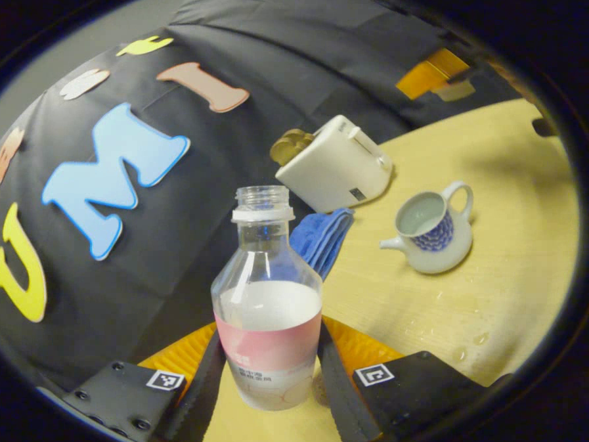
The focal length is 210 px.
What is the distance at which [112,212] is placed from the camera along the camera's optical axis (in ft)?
1.127

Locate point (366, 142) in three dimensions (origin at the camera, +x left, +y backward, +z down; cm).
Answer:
(-13.7, -35.1, -16.4)

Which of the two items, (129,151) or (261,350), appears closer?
(261,350)

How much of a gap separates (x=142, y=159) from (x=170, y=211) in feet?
0.547

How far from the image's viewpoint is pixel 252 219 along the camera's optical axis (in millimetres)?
98

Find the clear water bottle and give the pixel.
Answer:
[266, 297]

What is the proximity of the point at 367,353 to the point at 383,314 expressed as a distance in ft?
0.497

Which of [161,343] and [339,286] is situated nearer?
[339,286]

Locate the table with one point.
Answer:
[500, 185]

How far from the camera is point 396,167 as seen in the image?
40.6 centimetres

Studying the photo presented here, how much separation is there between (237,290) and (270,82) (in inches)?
26.27

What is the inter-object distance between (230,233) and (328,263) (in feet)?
0.751

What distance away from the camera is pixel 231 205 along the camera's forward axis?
459 mm

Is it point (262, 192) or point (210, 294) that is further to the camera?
point (210, 294)

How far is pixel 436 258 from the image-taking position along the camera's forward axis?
0.572 feet

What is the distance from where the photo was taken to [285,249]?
0.354ft

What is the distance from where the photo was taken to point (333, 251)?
38.0cm

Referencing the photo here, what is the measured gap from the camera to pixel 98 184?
1.076ft

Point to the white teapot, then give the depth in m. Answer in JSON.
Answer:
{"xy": [429, 232], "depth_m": 0.162}

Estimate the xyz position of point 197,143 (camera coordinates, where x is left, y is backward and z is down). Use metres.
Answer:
(0.227, -0.436, -0.217)
